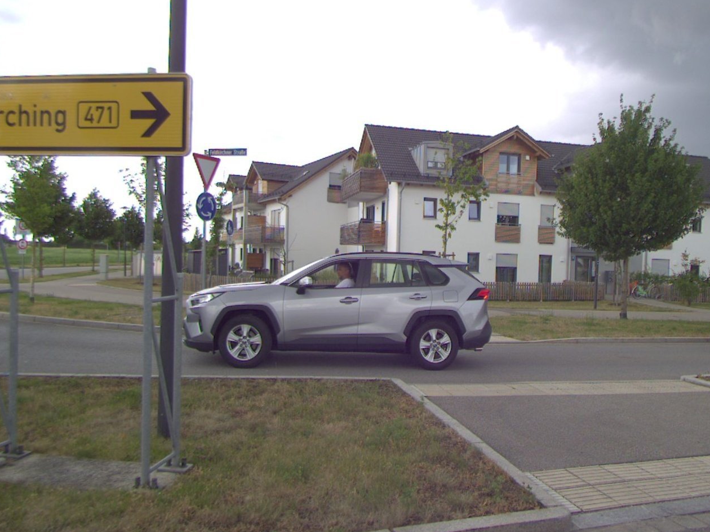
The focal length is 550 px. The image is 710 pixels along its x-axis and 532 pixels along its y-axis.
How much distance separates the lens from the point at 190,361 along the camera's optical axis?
7.76 m

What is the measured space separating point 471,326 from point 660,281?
2735 cm

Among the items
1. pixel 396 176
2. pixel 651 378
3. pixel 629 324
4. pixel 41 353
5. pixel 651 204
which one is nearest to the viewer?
pixel 651 378

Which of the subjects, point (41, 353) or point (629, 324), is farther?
point (629, 324)

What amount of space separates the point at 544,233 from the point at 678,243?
9874 mm

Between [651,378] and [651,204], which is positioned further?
[651,204]

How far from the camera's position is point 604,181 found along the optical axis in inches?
656

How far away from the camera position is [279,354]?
28.0 feet

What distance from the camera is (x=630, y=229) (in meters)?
16.7

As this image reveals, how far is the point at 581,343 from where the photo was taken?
1062cm

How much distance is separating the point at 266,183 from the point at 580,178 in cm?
3191

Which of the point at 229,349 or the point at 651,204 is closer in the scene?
the point at 229,349

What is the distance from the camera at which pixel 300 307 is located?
7744 mm

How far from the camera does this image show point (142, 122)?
3.28 m

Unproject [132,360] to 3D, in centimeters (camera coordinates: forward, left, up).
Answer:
(780, 303, -125)

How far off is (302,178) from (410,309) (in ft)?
113

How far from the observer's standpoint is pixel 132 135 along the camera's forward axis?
3.28 m

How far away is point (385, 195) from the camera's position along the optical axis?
1278 inches

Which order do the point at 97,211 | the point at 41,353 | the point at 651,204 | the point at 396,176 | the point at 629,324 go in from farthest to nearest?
1. the point at 97,211
2. the point at 396,176
3. the point at 651,204
4. the point at 629,324
5. the point at 41,353

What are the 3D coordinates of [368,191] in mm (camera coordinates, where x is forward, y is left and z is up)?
(34435, -909, 4429)

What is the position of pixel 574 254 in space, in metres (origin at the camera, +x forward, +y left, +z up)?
(35.03, -14.20, 0.69)

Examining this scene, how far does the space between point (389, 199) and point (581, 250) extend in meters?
12.3

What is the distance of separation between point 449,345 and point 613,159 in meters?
11.8
